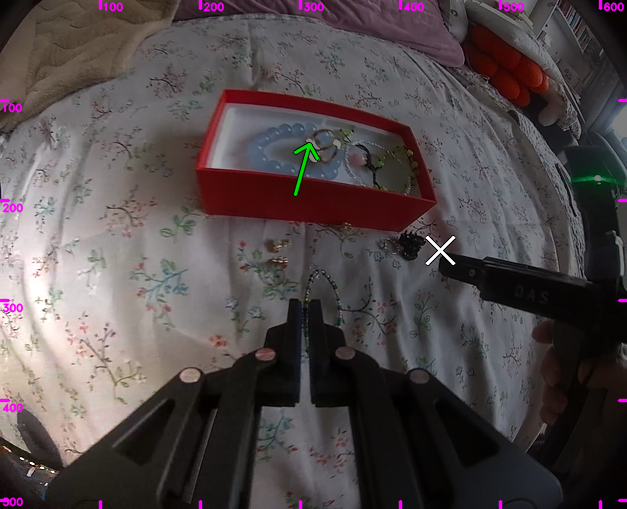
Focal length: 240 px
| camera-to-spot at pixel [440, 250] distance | 0.219 metres |
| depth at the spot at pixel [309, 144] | 0.176 metres |
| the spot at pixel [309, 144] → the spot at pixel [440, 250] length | 0.164 metres |
